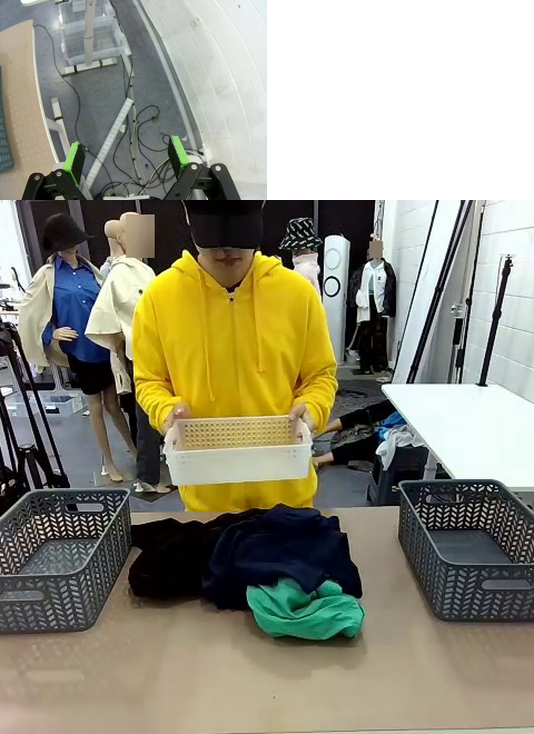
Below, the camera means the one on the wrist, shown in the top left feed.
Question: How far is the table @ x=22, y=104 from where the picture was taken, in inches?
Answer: Approximately 11.3 inches.

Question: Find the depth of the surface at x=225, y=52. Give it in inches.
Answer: Estimated at 32.0 inches.

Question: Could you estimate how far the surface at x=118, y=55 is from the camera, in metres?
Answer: Looks like 1.343 metres.

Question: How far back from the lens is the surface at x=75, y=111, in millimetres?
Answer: It's 1154 millimetres away.

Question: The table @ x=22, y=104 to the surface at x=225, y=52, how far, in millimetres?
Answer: Looks like 1053 millimetres.

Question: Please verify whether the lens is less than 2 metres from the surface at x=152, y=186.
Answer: Yes

